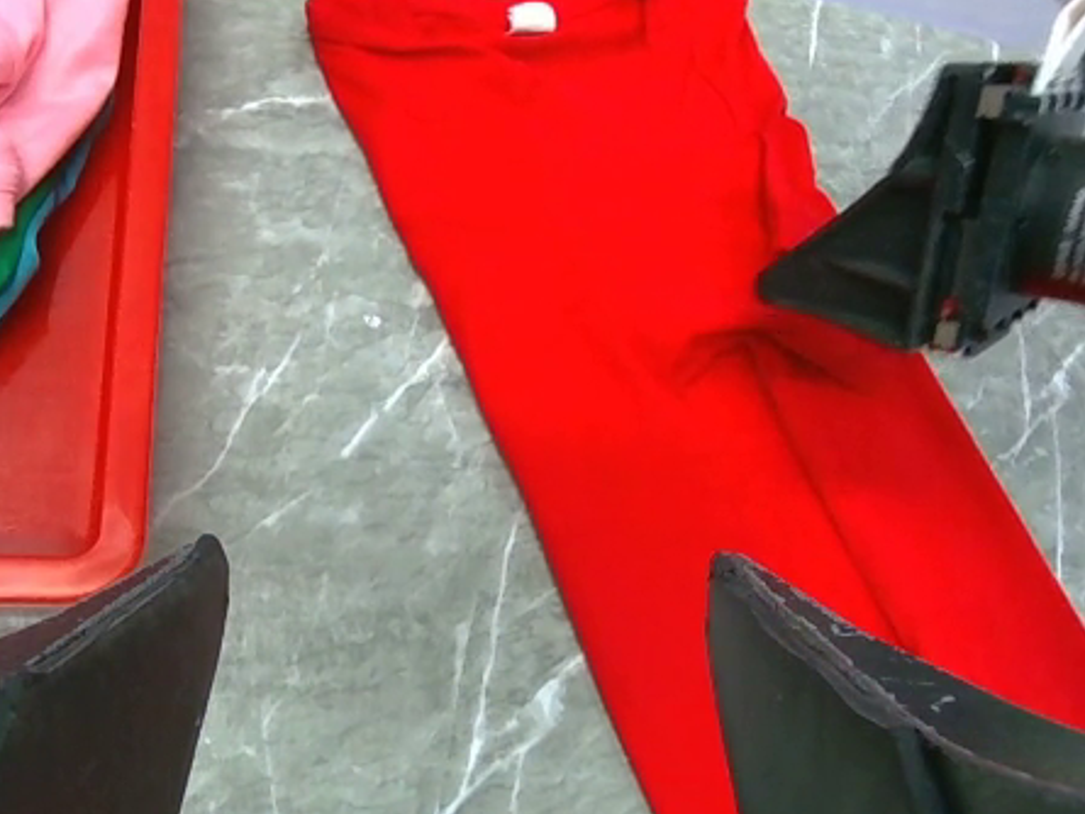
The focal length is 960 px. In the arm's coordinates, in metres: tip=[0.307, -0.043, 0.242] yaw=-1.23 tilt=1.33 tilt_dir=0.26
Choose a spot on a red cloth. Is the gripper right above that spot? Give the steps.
Red cloth: at (593, 181)
Where the gripper would land: (282, 756)
Error right in the picture ≈ 0.122 m
Error up in the picture ≈ 0.285 m
Picture right, in the arm's axes = (cos(yaw), sin(yaw)) = (cos(-1.23), sin(-1.23)) = (0.334, -0.942)
Picture up, in the arm's axes = (-sin(yaw), cos(yaw)) = (0.942, 0.334)
Move = error right * picture right + error up * picture up = 0.122 * (0.334, -0.942) + 0.285 * (0.942, 0.334) = (0.309, -0.020) m
Goal = tip + move = (0.307, -0.043) + (0.309, -0.020) = (0.616, -0.063) m
Length of the move = sqrt(0.309^2 + (-0.020)^2) = 0.310 m
Lined up (within 0.02 m)? 0.310 >= 0.02, so no
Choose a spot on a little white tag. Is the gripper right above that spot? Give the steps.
Little white tag: at (530, 18)
Where the gripper would land: (282, 756)
Error right in the picture ≈ 0.085 m
Error up in the picture ≈ 0.377 m
Picture right, in the arm's axes = (cos(yaw), sin(yaw)) = (cos(-1.23), sin(-1.23)) = (0.334, -0.942)
Picture up, in the arm's axes = (-sin(yaw), cos(yaw)) = (0.942, 0.334)
Move = error right * picture right + error up * picture up = 0.085 * (0.334, -0.942) + 0.377 * (0.942, 0.334) = (0.384, 0.046) m
Goal = tip + move = (0.307, -0.043) + (0.384, 0.046) = (0.691, 0.003) m
Length of the move = sqrt(0.384^2 + 0.046^2) = 0.387 m
Lined up (within 0.02 m)? 0.387 >= 0.02, so no
